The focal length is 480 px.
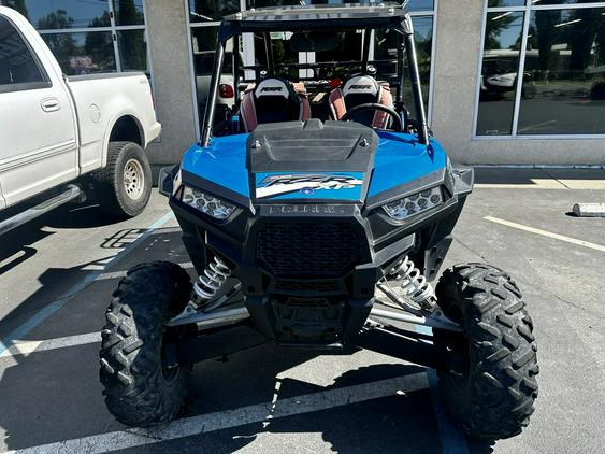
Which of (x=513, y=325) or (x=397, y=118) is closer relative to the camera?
(x=513, y=325)

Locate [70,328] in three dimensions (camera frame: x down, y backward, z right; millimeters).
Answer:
(824, -3821, -1884)

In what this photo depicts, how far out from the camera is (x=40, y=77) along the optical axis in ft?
16.0

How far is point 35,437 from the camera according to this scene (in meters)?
2.74

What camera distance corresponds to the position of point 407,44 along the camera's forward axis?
2921 mm

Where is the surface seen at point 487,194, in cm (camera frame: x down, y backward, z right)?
(-50, -741, 281)

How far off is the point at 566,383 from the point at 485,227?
119 inches

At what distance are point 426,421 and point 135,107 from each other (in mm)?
5329

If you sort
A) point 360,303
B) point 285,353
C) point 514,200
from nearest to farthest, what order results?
point 360,303
point 285,353
point 514,200

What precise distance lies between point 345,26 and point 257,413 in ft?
7.97

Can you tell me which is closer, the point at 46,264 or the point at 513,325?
the point at 513,325

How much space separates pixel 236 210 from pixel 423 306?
1.14 meters

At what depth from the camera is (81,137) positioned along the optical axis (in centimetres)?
526

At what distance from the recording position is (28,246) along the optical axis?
5.58 m

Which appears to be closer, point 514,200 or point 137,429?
point 137,429

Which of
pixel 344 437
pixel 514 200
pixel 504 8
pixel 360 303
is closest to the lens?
pixel 360 303

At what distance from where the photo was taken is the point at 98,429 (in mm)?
2788

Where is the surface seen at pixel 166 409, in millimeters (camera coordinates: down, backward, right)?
(1005, -2618, -753)

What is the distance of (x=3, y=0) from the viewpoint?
368 inches

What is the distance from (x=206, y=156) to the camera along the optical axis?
8.85ft

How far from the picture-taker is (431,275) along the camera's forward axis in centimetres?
279

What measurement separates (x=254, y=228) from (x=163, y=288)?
81cm

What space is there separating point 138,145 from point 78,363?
382 centimetres
